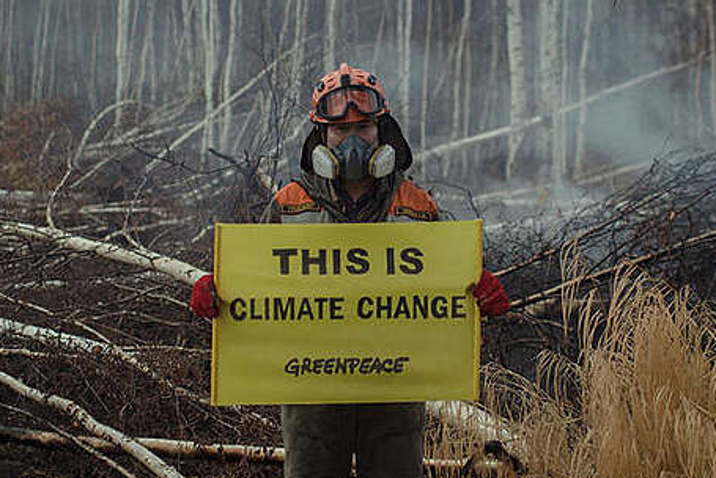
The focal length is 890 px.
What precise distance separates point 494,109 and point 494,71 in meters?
1.27

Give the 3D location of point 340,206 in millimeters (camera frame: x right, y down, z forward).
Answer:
(-57, -121, 3273)

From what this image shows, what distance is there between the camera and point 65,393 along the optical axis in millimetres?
5132

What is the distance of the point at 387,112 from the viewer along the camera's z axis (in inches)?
129

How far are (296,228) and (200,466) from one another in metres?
1.91

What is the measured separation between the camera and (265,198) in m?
7.09

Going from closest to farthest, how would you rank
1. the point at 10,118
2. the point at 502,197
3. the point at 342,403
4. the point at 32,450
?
the point at 342,403 → the point at 32,450 → the point at 502,197 → the point at 10,118

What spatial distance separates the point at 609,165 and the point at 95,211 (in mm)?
11616

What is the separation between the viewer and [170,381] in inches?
202

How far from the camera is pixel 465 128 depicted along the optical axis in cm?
2016

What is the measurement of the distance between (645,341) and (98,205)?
24.3 feet

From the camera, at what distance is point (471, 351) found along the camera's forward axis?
3182 mm

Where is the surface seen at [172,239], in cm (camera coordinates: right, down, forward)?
(-174, 0, 865)

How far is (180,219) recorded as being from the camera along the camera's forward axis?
338 inches

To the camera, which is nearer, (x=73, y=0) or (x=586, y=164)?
(x=586, y=164)

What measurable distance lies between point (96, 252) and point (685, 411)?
180 inches

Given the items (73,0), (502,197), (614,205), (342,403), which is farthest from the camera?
(73,0)

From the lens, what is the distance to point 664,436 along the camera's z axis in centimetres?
331

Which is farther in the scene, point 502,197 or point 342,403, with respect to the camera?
point 502,197

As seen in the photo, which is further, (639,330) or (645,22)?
(645,22)

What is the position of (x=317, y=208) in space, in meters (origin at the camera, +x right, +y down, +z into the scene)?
(-0.14, -0.12, 3.28)

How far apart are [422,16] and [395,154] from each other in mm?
19878

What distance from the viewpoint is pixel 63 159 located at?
1250cm
